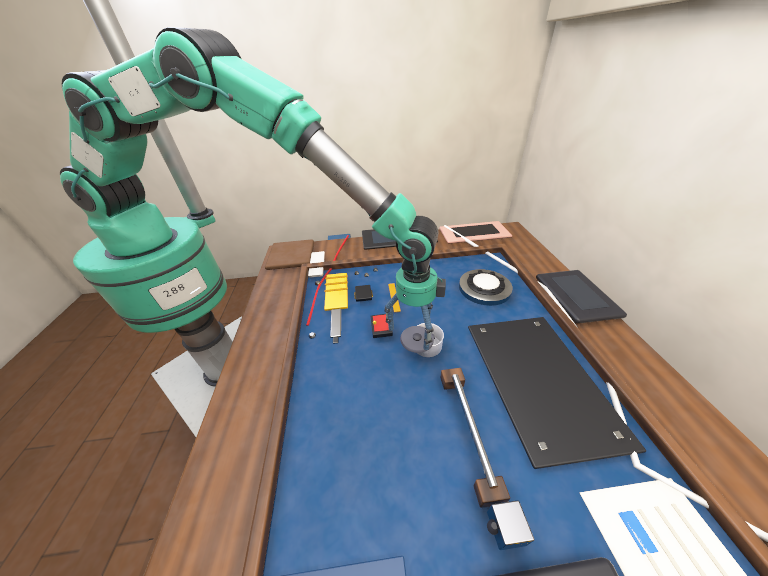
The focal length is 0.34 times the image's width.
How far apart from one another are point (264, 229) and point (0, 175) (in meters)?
1.572

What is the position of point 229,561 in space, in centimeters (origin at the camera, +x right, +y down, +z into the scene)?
(-28.8, 50.9, 52.9)

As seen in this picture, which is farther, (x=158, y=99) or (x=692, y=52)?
(x=692, y=52)

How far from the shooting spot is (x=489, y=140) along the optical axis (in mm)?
2001

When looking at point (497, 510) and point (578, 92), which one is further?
point (578, 92)

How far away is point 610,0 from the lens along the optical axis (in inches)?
46.97

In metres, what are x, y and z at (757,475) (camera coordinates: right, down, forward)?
(0.782, 0.393, 0.595)

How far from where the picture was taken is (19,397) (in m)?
1.661

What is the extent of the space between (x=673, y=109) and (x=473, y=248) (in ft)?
2.946

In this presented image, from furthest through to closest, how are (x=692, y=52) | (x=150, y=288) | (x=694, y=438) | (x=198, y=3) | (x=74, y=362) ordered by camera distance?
1. (x=74, y=362)
2. (x=198, y=3)
3. (x=692, y=52)
4. (x=150, y=288)
5. (x=694, y=438)

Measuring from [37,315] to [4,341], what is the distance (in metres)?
0.253

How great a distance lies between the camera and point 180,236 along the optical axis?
927mm

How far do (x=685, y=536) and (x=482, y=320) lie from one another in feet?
1.964

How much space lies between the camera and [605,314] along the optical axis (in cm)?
93.1

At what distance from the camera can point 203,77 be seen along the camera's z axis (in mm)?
480

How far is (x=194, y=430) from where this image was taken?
3.753 ft

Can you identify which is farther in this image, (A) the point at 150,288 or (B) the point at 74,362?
(B) the point at 74,362

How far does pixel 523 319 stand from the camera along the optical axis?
36.96 inches

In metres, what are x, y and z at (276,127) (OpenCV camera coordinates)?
(-0.193, -0.287, 0.509)

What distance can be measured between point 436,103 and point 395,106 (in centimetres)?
26.6

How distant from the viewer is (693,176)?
1.052 m

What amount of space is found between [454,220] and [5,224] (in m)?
3.197

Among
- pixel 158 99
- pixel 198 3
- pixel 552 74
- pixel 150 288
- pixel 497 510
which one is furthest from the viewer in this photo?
pixel 552 74
